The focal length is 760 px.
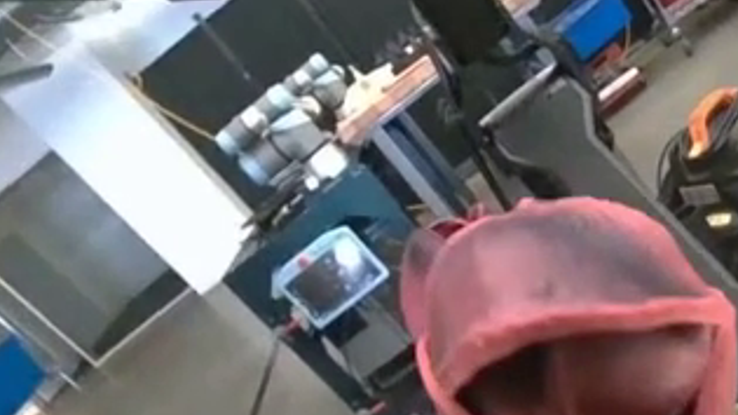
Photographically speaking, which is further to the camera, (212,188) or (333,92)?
(212,188)

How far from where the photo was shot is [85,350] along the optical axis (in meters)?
4.932

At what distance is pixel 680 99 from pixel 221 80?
2.369 meters

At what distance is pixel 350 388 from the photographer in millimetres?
2651

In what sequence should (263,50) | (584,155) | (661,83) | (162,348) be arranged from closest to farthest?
(584,155), (661,83), (263,50), (162,348)

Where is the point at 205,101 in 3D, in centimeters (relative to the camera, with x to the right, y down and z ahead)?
(-84.8, -55.3, 431.2)

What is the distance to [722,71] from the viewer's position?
3.213 m

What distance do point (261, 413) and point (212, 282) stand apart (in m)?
1.465

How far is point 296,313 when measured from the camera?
250.9 cm

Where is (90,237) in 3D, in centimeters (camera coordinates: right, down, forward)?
(-166.0, 19.9, 495.1)

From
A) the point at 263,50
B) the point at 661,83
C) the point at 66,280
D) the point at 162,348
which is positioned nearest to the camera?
the point at 661,83

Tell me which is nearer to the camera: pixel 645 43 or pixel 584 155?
pixel 584 155

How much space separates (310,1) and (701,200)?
110.93 inches

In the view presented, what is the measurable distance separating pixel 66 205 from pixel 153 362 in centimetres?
119.8

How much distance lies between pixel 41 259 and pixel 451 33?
4.897 m

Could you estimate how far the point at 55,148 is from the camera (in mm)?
4951

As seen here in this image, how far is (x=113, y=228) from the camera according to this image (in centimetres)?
495.6

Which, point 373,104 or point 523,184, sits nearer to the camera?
point 523,184

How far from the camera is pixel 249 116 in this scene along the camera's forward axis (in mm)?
2424

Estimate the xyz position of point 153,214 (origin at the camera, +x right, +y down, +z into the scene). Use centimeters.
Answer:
(-131.9, 5.7, 505.8)

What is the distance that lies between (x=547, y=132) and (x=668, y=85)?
3380mm

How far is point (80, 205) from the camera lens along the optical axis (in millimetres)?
4921

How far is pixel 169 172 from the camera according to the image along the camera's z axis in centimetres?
499.1
